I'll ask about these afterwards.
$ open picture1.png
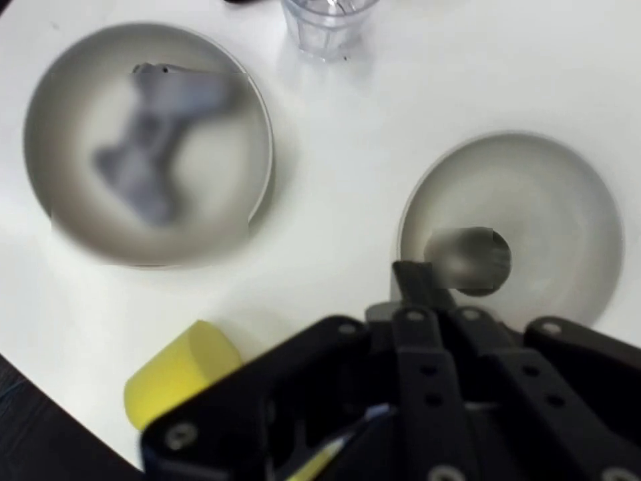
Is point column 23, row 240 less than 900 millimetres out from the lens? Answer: Yes
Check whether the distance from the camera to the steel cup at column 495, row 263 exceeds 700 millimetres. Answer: No
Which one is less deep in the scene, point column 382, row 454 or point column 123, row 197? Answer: Point column 382, row 454
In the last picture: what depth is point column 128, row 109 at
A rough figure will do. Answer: 477 millimetres
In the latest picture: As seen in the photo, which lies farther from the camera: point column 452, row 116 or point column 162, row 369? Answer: Point column 452, row 116
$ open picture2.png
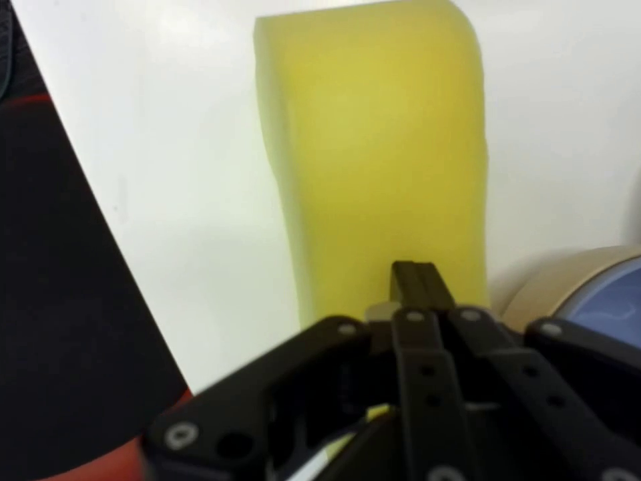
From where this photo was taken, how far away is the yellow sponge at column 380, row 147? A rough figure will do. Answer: 161 millimetres
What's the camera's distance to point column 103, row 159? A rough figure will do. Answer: 263 millimetres
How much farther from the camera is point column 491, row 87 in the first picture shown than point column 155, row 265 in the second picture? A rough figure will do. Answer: 220 millimetres
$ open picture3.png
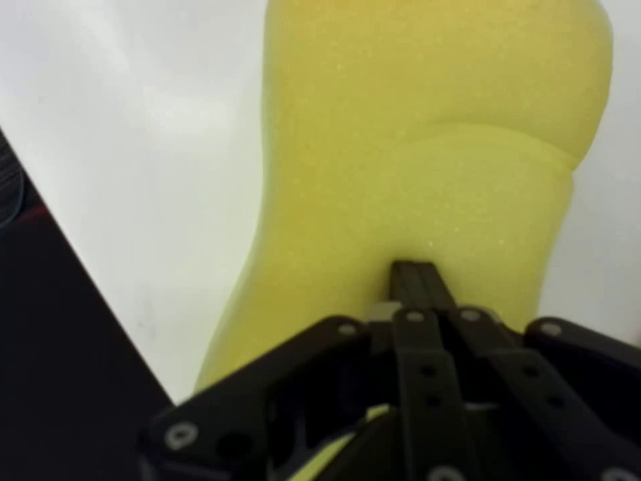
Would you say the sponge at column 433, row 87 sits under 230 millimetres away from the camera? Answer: Yes
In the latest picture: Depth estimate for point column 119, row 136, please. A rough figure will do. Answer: 217 millimetres
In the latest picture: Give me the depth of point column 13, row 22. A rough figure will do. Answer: 210 millimetres
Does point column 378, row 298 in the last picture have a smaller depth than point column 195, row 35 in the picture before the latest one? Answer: Yes
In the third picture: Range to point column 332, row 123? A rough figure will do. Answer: 168 millimetres
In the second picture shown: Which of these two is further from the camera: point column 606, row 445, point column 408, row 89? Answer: Point column 408, row 89
